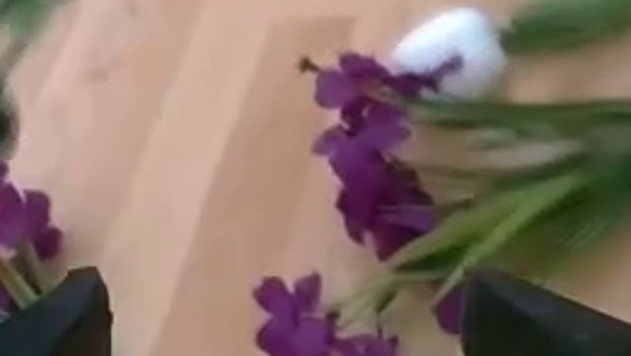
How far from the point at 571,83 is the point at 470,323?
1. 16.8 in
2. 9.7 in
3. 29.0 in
2
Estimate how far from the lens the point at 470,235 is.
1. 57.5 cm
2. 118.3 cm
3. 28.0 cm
3
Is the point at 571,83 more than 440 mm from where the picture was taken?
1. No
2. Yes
1
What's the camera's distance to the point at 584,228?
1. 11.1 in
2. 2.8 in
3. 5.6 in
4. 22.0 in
1
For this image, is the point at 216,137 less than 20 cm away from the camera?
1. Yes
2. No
2
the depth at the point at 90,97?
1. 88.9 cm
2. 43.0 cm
2
